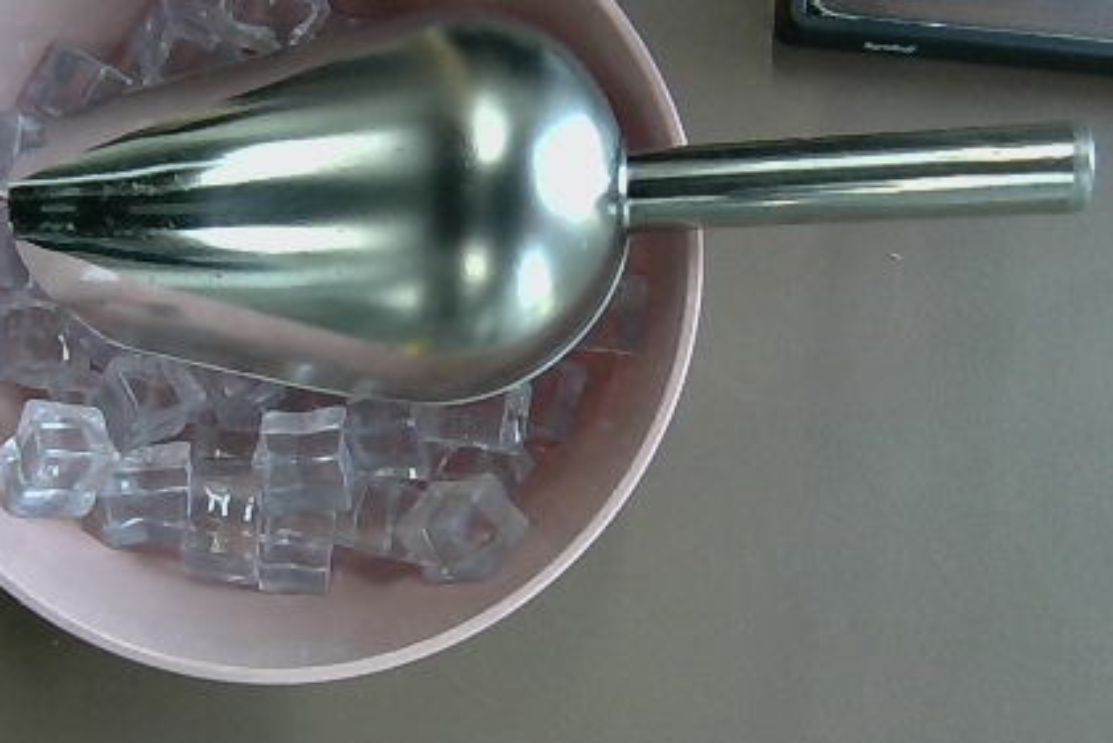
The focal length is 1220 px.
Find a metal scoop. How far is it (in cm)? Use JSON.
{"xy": [400, 218], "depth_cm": 27.3}
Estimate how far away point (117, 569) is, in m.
0.32
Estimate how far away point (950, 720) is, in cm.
37.8
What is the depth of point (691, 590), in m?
0.38
